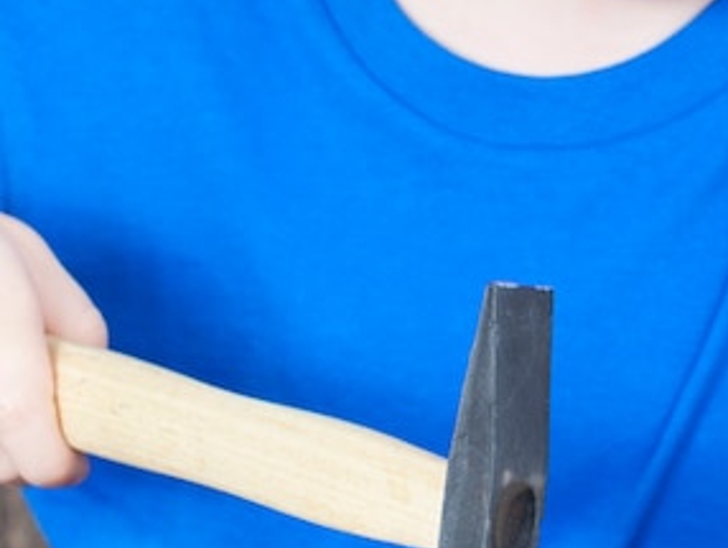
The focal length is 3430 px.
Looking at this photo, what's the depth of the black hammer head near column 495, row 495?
86.1 centimetres

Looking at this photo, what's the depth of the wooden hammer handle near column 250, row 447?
93.3 centimetres

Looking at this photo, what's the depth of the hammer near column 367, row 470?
91.5 centimetres

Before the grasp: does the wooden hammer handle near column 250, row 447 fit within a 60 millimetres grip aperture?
yes

